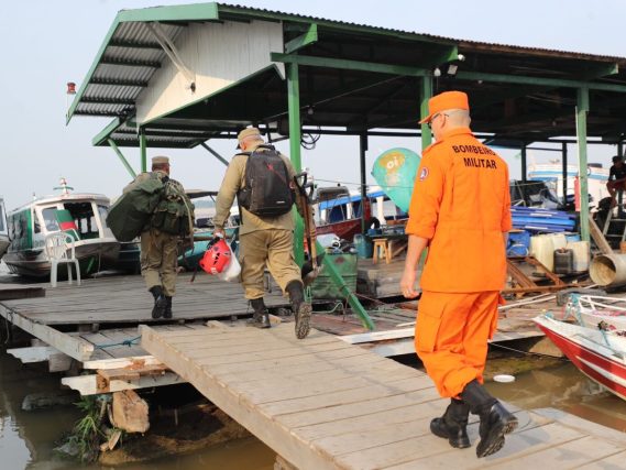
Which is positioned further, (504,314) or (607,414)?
(504,314)

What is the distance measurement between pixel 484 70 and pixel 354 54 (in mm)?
2533

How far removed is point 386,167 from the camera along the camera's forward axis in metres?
10.7

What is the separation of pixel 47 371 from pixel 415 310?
5.51 metres

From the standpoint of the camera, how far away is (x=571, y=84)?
33.8 feet

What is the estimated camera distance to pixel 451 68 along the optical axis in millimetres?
8901

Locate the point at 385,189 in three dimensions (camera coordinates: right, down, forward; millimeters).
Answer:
(1295, -804, 10719)

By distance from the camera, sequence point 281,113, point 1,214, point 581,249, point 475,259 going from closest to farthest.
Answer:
point 475,259
point 581,249
point 281,113
point 1,214

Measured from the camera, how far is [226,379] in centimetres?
417

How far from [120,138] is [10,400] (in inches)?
345

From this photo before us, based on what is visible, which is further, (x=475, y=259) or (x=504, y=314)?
(x=504, y=314)

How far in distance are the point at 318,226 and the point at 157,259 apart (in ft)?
36.3

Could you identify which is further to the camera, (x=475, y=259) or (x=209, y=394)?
(x=209, y=394)

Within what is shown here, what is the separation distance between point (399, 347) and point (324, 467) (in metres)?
3.52

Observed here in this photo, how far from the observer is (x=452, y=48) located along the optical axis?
8581mm

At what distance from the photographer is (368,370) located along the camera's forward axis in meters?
4.49

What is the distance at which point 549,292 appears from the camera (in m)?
9.45

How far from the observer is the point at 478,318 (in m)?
2.93

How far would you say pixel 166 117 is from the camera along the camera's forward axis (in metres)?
11.9

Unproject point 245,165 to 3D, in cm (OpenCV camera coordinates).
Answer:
(-59, -61, 527)

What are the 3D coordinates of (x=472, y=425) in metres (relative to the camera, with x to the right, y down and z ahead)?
(0.88, 1.05, 3.30)

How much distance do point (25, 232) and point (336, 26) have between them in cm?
1118

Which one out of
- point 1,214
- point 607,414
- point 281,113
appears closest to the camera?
point 607,414
